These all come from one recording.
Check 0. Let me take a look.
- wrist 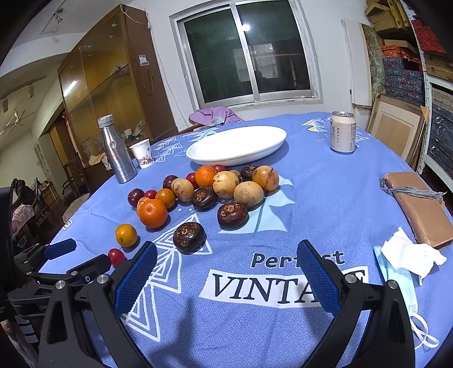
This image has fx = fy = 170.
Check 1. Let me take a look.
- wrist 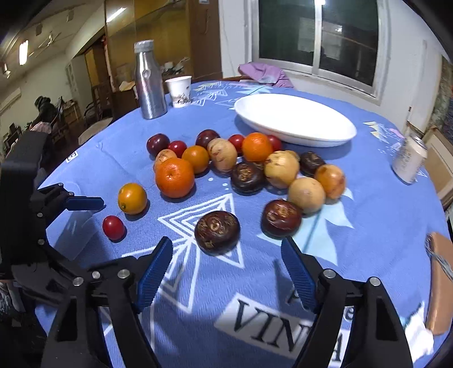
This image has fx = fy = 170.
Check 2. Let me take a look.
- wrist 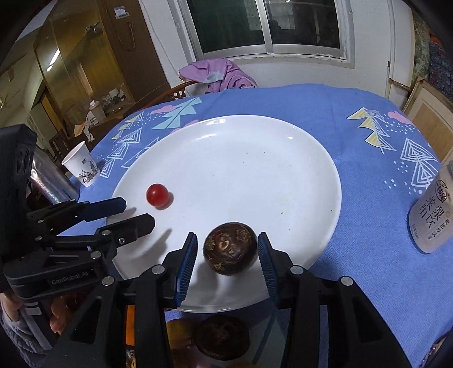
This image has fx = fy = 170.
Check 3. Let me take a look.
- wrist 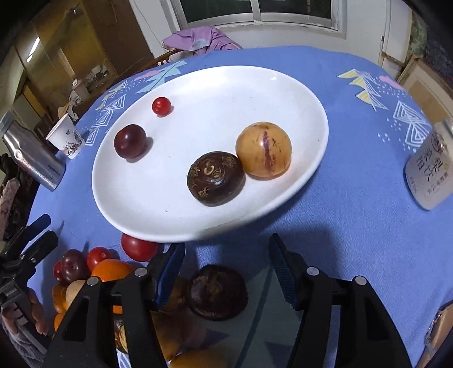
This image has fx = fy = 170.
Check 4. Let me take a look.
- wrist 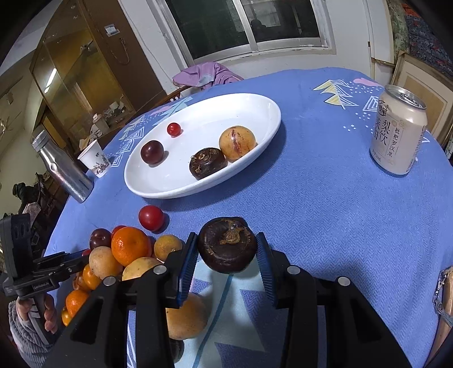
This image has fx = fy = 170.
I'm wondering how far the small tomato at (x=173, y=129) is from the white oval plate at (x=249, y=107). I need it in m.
0.147 metres

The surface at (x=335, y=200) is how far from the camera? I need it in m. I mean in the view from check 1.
0.195 metres

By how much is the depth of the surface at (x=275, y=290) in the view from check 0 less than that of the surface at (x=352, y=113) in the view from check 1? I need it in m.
0.273 metres

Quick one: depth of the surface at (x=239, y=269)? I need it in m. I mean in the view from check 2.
0.120 metres

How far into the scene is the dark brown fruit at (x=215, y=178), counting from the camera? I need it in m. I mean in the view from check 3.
0.122 metres

